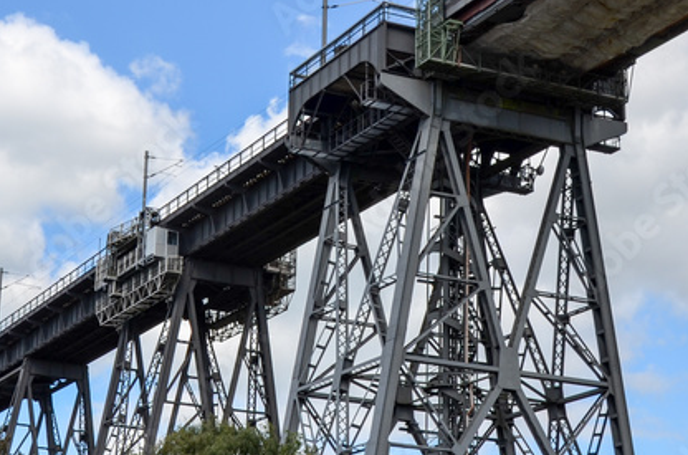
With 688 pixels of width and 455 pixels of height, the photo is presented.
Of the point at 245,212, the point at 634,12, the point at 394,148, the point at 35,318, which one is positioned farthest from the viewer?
the point at 35,318

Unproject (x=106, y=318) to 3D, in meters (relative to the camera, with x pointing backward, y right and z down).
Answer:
(-53.46, -8.76, 3.36)

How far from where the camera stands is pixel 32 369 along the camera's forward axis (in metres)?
63.9

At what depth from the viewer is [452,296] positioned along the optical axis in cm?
3706

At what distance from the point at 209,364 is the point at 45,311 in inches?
493

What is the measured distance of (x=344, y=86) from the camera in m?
37.3

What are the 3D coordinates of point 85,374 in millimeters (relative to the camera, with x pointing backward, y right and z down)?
(-65683, -11742, 6680)

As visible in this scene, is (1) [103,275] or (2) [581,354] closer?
(2) [581,354]

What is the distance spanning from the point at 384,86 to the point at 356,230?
5120 mm

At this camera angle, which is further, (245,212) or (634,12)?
(245,212)

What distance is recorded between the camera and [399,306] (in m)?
34.1

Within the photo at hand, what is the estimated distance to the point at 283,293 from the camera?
52433 millimetres

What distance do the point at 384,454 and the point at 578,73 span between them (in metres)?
10.5

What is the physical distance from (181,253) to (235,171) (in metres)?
6.11

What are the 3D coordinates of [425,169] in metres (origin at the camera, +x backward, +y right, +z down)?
(-34.79, 1.93, -1.38)

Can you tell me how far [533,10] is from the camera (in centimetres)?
3320

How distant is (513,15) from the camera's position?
33.8 meters

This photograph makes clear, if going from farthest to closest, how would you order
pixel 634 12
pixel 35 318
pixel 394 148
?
pixel 35 318 → pixel 394 148 → pixel 634 12

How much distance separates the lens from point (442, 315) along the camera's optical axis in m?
36.0

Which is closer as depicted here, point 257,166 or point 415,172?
point 415,172

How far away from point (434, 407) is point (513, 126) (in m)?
7.23

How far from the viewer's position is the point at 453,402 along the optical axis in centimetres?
3677

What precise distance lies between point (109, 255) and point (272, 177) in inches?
443
